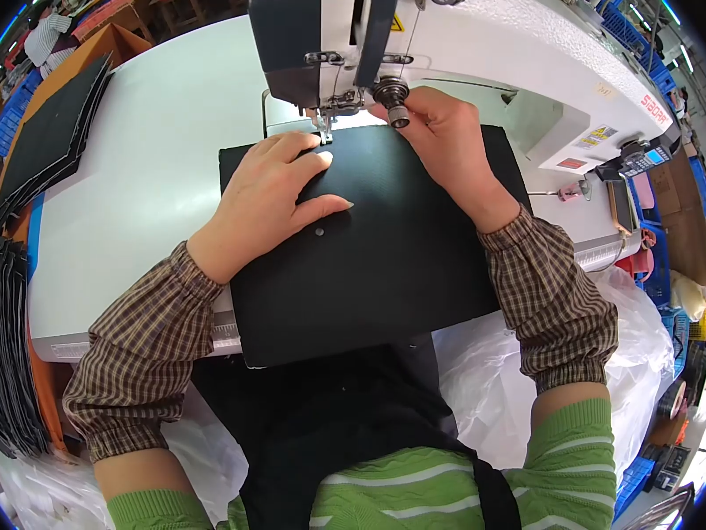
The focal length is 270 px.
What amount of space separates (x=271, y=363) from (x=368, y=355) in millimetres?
209

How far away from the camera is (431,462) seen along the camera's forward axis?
0.684 feet

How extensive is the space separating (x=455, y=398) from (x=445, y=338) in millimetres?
154

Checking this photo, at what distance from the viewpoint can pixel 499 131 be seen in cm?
29.7

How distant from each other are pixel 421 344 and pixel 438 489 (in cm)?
27.2

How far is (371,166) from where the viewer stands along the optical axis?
27.6cm

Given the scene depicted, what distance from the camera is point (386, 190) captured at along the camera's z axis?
10.96 inches

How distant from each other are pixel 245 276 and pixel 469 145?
223mm

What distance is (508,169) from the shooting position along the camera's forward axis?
0.293 m

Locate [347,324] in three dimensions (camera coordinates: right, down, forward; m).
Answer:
(-0.005, 0.057, 0.260)

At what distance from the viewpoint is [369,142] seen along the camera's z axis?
10.99 inches

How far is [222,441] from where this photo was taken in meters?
0.581

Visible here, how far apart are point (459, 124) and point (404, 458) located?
1.014 ft

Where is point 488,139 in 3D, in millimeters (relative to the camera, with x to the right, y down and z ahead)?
(179, -167, 299)

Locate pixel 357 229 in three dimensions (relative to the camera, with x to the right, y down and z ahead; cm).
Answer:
(0.5, -3.5, 26.6)

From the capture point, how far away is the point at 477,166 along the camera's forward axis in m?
0.190

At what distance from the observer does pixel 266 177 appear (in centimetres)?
19.6
